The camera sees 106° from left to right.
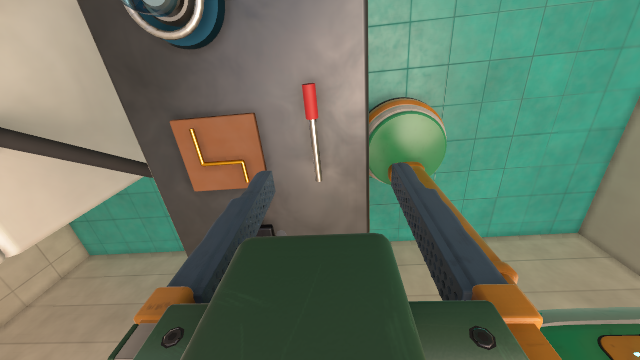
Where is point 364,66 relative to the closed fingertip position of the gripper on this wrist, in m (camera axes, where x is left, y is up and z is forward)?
(-0.057, 0.163, 0.187)

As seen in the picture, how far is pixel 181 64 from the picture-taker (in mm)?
363

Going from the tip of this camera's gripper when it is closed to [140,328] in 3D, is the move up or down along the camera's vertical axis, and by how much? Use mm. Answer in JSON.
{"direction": "down", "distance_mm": 43}

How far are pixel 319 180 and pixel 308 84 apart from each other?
0.516 feet

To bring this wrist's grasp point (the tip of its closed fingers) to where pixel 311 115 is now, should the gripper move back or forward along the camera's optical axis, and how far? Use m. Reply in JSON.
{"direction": "forward", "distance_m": 0.200}

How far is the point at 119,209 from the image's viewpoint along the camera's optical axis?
60.33 inches

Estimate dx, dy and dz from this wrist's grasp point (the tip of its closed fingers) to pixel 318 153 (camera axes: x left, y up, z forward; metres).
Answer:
(0.010, 0.042, 0.235)

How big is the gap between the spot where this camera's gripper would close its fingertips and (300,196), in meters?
0.291

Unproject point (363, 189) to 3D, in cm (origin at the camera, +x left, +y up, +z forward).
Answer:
(-7.9, -1.7, 44.3)

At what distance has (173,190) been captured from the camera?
1.509 feet

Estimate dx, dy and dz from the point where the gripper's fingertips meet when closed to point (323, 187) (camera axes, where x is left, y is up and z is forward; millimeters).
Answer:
(2, -15, 276)

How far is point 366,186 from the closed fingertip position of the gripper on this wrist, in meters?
0.283

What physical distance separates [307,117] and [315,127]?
0.020m

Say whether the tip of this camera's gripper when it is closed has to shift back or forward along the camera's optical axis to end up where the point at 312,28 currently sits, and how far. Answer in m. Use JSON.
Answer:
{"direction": "forward", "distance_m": 0.168}

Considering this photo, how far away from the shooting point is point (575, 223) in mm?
1442

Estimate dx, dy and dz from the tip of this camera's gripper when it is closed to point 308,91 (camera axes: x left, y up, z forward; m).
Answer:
(0.024, 0.126, 0.184)

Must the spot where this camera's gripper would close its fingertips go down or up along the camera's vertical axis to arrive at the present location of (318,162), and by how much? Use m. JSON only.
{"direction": "up", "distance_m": 0.028}

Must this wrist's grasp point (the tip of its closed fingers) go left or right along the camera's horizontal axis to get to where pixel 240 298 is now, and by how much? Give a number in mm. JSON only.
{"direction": "left", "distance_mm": 20}

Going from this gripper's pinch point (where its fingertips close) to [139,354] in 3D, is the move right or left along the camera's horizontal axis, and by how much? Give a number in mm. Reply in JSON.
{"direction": "left", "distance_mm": 47}
